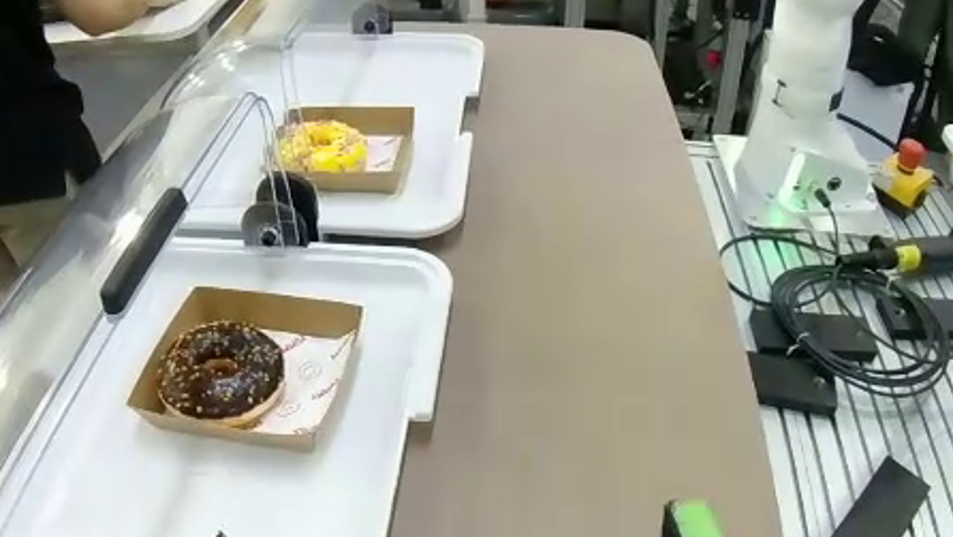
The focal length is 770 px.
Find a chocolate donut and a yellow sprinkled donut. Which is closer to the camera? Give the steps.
Chocolate donut: pixel (221, 371), depth ≈ 54.9 cm
Yellow sprinkled donut: pixel (321, 146), depth ≈ 78.2 cm
Depths: 54.9 < 78.2
Answer: chocolate donut
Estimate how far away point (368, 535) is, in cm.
46.5
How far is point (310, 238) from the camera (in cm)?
67.2
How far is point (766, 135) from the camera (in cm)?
92.1
